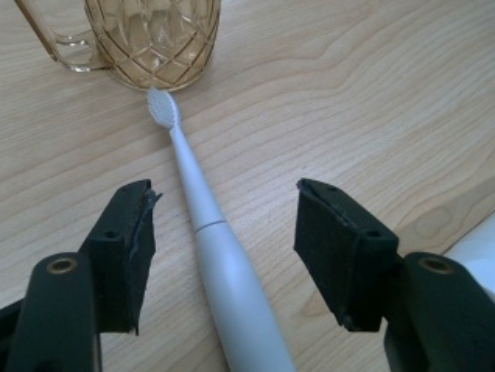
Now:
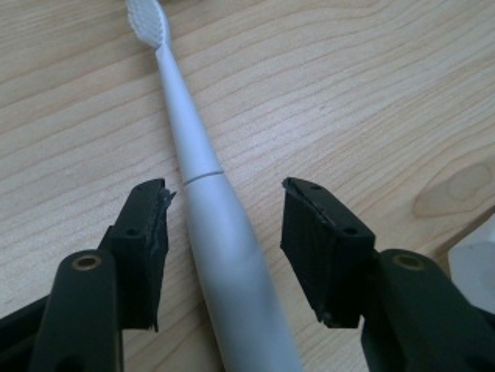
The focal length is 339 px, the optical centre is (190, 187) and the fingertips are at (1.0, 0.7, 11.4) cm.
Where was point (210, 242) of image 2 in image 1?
[218, 276]
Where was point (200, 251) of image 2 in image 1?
[209, 285]
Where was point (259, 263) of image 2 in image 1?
[260, 291]
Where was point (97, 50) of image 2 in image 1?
[124, 131]
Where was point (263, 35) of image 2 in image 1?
[253, 113]
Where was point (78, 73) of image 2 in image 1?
[110, 149]
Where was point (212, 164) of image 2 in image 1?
[217, 214]
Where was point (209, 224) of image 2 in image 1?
[216, 262]
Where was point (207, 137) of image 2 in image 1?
[212, 194]
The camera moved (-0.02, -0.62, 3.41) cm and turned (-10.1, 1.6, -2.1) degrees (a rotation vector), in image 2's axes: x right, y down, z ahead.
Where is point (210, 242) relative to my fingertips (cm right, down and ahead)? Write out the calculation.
Match in image 1: (218, 276)
Lens distortion: small
Without the rotation = (218, 276) rotated by (10.1, -1.6, 2.1) degrees = (206, 215)
Shift in y = 215 - 242 = -27 px
Pixels from centre = 215 - 187 = 28 px
Depth = (focal length * move down - pixels from centre * move ahead) / shift = (339 * (-0.62) - 28 * 3.41) / (-27) = (-210.18 - 95.48) / (-27) = -305.66 / (-27) = 11.3 cm
Right of the camera = (x - centre x) * depth / focal length = (210 - 190) * 11.3 / 339 = 0.7 cm
Down from the camera = (y - centre y) * depth / focal length = (242 - 187) * 11.3 / 339 = 1.8 cm
Offset = (right, down, depth) - fingertips = (0.7, 1.8, 11.3) - (1.0, 0.7, 11.4) = (-0.3, 1.1, -0.1) cm
Would the fingertips close on that exact spot? maybe
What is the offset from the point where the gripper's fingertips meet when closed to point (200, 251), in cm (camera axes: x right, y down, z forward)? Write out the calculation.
Match in image 1: (209, 285)
Lens distortion: small
Without the rotation = (209, 285) rotated by (10.1, -1.6, 2.1) degrees = (197, 223)
Shift in y = 223 - 251 = -28 px
Pixels from centre = 223 - 187 = 36 px
Depth = (focal length * move down - pixels from centre * move ahead) / shift = (339 * (-0.62) - 36 * 3.41) / (-28) = (-210.18 - 122.76) / (-28) = -332.94 / (-28) = 11.9 cm
Right of the camera = (x - centre x) * depth / focal length = (200 - 190) * 11.9 / 339 = 0.4 cm
Down from the camera = (y - centre y) * depth / focal length = (251 - 187) * 11.9 / 339 = 2.2 cm
Offset = (right, down, depth) - fingertips = (0.4, 2.2, 11.9) - (1.0, 0.7, 11.4) = (-0.6, 1.5, 0.5) cm
Would the fingertips close on that exact spot? maybe
